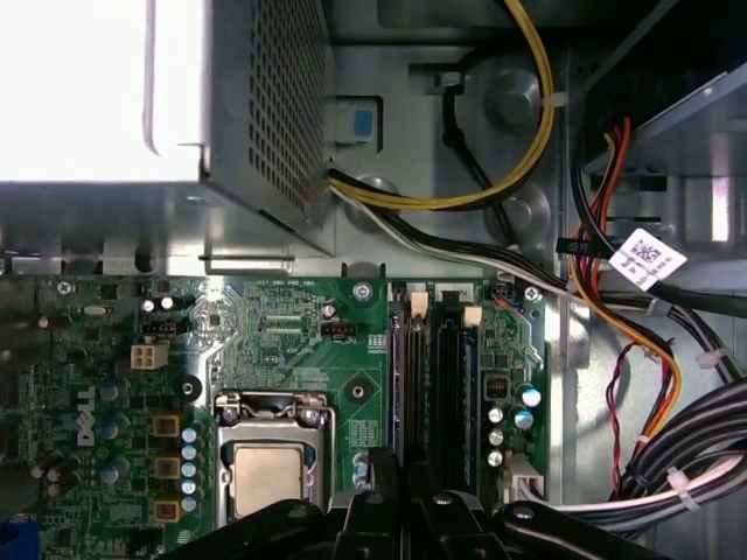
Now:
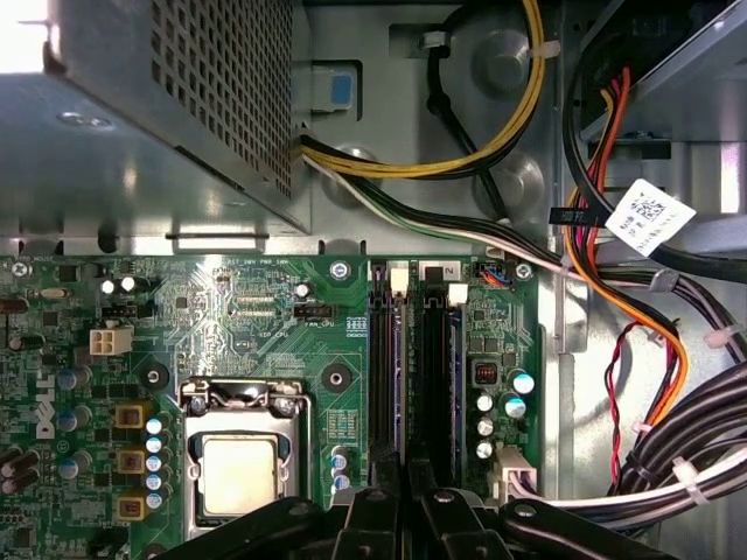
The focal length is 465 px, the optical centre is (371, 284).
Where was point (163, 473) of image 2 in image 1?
[197, 478]
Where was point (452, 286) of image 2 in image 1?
[467, 309]
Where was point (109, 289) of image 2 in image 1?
[149, 308]
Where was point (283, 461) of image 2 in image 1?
[308, 468]
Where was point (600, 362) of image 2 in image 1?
[601, 377]
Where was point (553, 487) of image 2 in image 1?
[558, 493]
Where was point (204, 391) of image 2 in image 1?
[236, 402]
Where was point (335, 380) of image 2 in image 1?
[357, 393]
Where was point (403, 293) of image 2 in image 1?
[422, 314]
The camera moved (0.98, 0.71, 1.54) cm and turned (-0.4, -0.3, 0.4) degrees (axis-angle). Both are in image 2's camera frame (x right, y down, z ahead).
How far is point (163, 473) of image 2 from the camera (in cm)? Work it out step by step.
Same point in image 1: (197, 478)
Lens distortion: small
With the camera's turn undone = (197, 478) rotated by (0.4, 0.3, -0.4) degrees = (202, 475)
Disparity in x = 202 - 163 = 39 px
Pixels from centre = 202 - 371 = -169 px
Depth = (focal length × move right - pixels from centre × move ahead) / disparity = (465 × 0.98 - (-169) × 1.54) / 39 = (455.7 - (-260.26)) / 39 = 715.96 / 39 = 18.4 cm
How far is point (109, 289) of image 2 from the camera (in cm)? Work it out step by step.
Same point in image 1: (149, 308)
Lens distortion: small
With the camera's turn undone = (149, 308) rotated by (0.4, 0.3, -0.4) degrees = (152, 306)
Disparity in x = 152 - 109 = 43 px
Pixels from centre = 152 - 371 = -219 px
Depth = (focal length × move right - pixels from centre × move ahead) / disparity = (465 × 0.98 - (-219) × 1.54) / 43 = (455.7 - (-337.26)) / 43 = 792.96 / 43 = 18.4 cm
